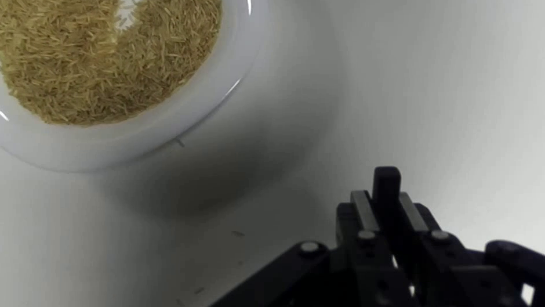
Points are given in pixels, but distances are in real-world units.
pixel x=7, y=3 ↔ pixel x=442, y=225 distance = 0.340 meters
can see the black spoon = no
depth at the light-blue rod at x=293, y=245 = not in view
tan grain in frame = yes
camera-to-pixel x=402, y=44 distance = 0.292 meters
